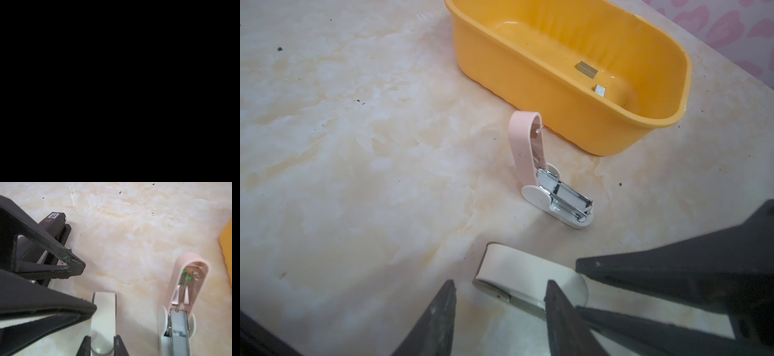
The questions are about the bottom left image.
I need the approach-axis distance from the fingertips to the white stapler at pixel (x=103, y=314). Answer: 2.4cm
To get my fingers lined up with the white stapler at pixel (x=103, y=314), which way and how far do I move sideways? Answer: Right: 0.4cm
